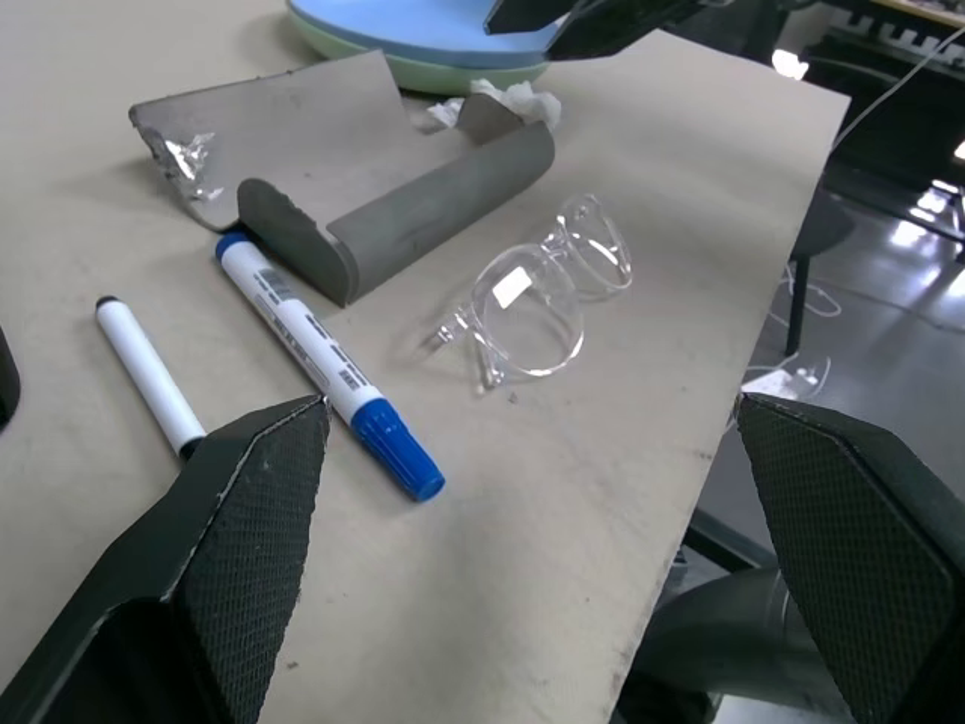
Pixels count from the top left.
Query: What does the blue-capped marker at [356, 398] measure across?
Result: 10 mm
